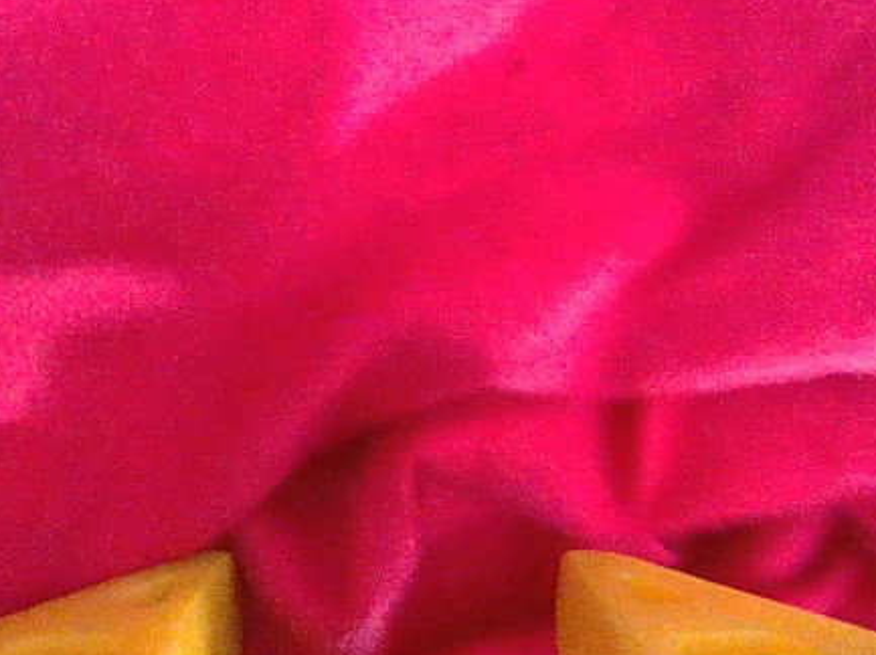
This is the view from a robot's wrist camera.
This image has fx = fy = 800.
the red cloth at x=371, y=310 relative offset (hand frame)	0.3 cm to the left, 3.7 cm up, 0.0 cm forward
